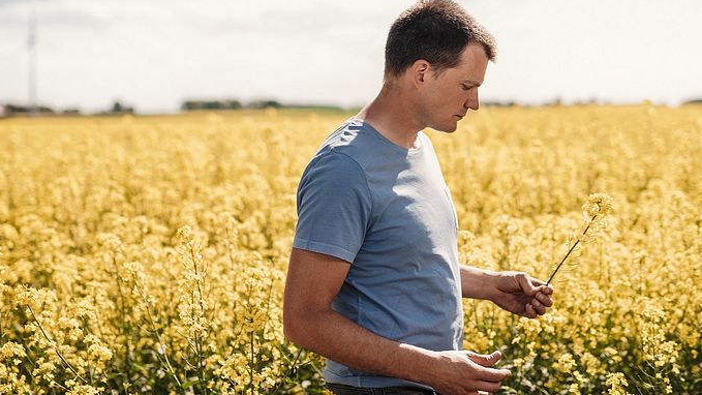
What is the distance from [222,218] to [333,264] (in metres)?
2.53

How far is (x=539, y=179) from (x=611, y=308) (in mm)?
5209

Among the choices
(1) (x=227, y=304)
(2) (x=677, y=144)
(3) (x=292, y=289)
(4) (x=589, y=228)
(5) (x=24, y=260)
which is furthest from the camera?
(2) (x=677, y=144)

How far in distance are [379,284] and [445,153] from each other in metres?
8.30

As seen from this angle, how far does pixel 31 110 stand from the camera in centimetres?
5549

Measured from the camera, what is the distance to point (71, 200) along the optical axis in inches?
325

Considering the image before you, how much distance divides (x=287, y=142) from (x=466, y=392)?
35.3 feet

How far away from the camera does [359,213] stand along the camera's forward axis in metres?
2.20

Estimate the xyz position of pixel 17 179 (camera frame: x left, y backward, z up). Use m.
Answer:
(4.65, -10.73, 0.25)

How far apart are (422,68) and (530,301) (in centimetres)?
100

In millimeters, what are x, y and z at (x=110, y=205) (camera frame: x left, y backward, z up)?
(2763, -8818, -89)

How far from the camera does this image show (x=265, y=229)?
7095 mm

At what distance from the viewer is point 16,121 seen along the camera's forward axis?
4112 centimetres

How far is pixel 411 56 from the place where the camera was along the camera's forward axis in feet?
7.62

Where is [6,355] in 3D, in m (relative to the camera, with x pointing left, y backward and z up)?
(1.51, -3.38, -0.69)

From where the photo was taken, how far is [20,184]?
1045 centimetres

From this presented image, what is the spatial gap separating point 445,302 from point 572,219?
343 cm

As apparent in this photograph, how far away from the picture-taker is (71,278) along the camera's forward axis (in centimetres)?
485

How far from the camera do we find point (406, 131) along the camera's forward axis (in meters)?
2.43

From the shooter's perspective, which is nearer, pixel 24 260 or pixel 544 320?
pixel 544 320

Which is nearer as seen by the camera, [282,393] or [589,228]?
[589,228]

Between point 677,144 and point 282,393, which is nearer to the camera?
point 282,393

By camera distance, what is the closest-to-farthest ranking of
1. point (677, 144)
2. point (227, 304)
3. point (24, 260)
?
point (227, 304) → point (24, 260) → point (677, 144)
